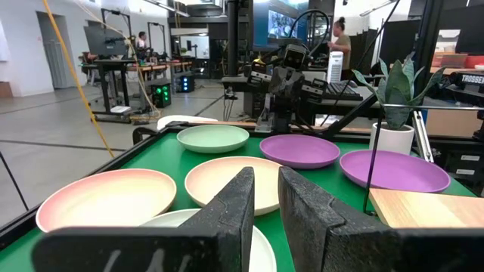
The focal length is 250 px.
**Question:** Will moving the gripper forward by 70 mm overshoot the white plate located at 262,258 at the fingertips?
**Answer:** No.

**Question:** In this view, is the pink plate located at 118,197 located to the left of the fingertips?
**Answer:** Yes.

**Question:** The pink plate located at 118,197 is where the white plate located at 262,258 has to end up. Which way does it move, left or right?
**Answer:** left

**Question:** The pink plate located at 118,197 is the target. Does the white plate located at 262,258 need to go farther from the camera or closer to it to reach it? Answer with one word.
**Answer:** farther

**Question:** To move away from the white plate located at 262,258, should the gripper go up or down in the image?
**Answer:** up

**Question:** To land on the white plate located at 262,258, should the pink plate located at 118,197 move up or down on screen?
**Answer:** down

